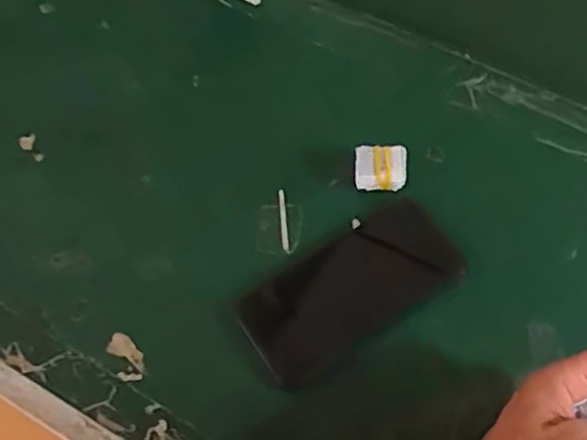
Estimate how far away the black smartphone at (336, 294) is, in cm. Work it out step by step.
Edge pixels: (257, 352), (442, 229)
Actual span parallel to the image plane ~ 16.4 cm
Apparent span = sqrt((442 - 257)**2 + (352 - 229)**2) = 222 px
Focal length ~ 610 px
Depth = focal length * actual span / apparent span = 610 * 16.4 / 222 = 45.1 cm
